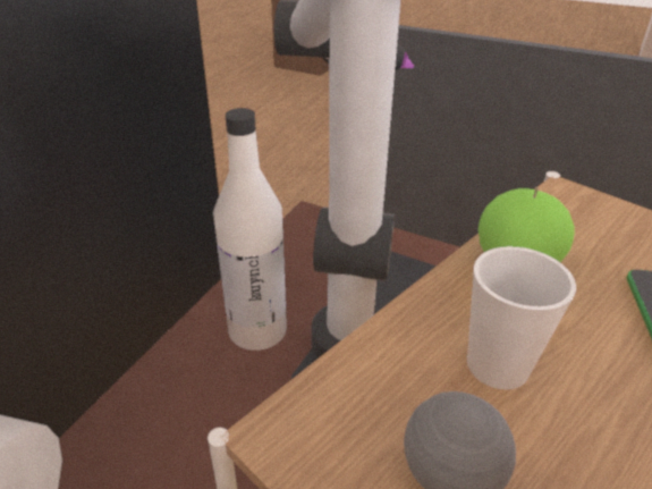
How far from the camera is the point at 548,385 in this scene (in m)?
0.441

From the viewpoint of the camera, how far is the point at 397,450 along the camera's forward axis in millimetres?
392

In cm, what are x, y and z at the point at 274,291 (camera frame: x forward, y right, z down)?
(65.7, -6.1, 5.5)

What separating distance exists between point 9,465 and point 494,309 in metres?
0.326

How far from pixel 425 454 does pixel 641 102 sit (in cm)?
84.3

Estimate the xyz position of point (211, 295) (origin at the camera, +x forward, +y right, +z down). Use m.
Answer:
(0.779, -0.162, 0.072)

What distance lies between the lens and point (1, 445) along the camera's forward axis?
1.069 ft

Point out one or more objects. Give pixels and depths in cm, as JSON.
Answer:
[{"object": "cup", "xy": [509, 325], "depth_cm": 38.8}, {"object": "bottle", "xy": [250, 242], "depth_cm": 59.8}, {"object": "ball", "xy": [459, 448], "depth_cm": 32.7}]

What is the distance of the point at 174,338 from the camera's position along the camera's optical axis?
713 mm

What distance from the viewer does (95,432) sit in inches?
23.64

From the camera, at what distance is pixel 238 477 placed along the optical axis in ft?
1.859

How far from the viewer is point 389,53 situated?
0.450 m

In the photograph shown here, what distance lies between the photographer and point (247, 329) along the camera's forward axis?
0.680 m
